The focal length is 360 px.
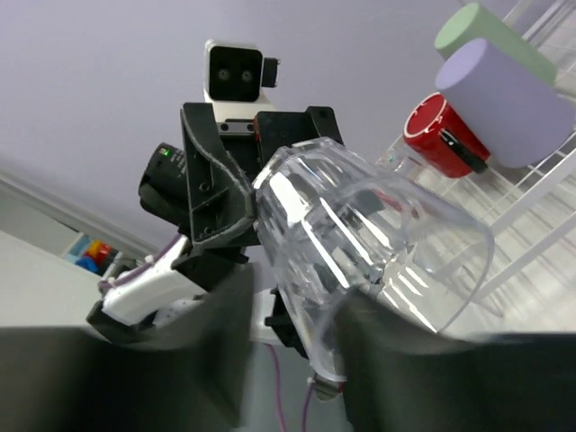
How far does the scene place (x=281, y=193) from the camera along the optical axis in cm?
14.8

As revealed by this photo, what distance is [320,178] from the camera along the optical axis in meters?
0.14

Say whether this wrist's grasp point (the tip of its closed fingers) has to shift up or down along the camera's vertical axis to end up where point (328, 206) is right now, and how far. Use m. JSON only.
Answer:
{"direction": "up", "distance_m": 0.024}

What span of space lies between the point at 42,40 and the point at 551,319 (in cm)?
76.1

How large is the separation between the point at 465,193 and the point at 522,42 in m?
0.19

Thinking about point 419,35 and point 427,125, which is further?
point 419,35

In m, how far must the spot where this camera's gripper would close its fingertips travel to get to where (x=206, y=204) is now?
0.09

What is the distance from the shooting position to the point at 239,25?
1.794 ft

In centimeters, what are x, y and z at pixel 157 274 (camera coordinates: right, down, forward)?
(-16.3, 6.2, 41.7)

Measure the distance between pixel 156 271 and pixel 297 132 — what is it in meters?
0.26

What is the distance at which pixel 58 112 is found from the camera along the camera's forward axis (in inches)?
23.65

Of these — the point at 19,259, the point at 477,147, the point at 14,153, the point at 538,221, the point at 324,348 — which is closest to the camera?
the point at 324,348

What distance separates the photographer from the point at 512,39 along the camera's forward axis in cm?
38.4

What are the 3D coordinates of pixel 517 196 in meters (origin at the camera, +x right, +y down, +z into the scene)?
(0.266, -0.030, 0.421)

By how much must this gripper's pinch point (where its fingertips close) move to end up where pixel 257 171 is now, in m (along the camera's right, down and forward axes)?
(-0.025, -0.053, 0.099)

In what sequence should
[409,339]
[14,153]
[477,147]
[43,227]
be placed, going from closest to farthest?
[409,339], [477,147], [14,153], [43,227]

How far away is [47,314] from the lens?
235.5 centimetres

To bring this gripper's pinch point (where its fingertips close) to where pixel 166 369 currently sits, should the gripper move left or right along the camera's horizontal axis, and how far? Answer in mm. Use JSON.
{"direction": "left", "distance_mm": 17}

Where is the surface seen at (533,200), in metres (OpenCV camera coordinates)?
(0.196, -0.018, 0.288)

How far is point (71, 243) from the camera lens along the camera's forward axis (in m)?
2.77

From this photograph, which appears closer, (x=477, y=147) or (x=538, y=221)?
(x=538, y=221)

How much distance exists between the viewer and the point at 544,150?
1.202ft

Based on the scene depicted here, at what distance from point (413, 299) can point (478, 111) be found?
0.977 ft

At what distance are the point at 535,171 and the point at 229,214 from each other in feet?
1.30

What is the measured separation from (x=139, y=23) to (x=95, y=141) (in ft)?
0.72

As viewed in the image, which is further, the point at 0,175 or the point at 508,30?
the point at 0,175

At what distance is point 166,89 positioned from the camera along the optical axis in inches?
23.21
